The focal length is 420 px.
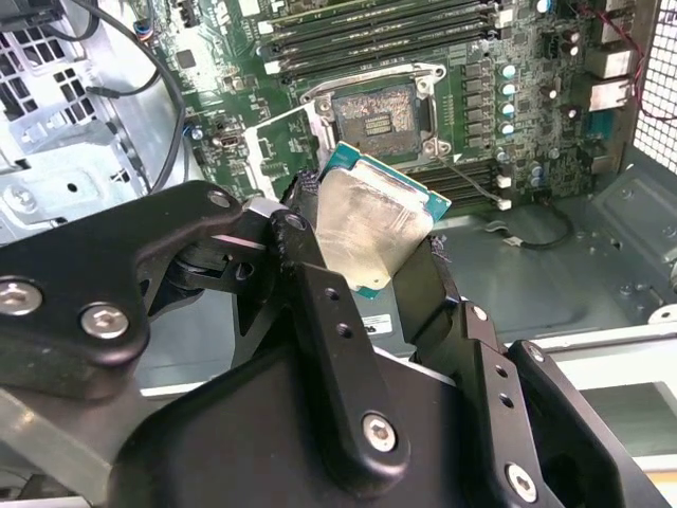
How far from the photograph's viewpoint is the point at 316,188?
13.6 cm

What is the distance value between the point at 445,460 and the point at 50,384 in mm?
62

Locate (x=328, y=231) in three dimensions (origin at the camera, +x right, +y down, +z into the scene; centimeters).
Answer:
(-0.3, -0.7, 14.8)

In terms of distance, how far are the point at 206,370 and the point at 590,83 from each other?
1.005 feet

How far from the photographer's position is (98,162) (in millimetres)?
243

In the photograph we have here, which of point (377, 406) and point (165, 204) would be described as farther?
point (165, 204)

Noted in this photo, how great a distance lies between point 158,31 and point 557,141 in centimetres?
29.4

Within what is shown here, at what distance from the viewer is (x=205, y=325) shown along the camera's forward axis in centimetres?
30.8

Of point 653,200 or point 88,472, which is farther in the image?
point 653,200

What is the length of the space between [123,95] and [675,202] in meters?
0.37

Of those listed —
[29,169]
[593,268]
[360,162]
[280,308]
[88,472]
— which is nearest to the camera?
[88,472]

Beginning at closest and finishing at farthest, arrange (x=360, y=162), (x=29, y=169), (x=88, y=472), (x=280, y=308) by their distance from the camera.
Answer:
(x=88, y=472), (x=280, y=308), (x=360, y=162), (x=29, y=169)

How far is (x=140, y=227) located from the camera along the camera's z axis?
0.08 metres

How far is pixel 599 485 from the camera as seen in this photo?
0.08 metres

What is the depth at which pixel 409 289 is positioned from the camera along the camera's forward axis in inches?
5.72

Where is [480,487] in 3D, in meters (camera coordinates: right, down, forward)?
(0.023, 0.037, 0.066)

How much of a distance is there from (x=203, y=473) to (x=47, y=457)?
22mm

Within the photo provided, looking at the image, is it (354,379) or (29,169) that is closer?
(354,379)

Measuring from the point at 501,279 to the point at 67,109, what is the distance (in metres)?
0.32

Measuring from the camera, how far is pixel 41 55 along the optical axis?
26.9 centimetres

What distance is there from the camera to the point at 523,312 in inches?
10.22

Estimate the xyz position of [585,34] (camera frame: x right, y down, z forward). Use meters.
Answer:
(0.160, -0.140, 0.267)

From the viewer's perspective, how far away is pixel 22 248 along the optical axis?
64 mm
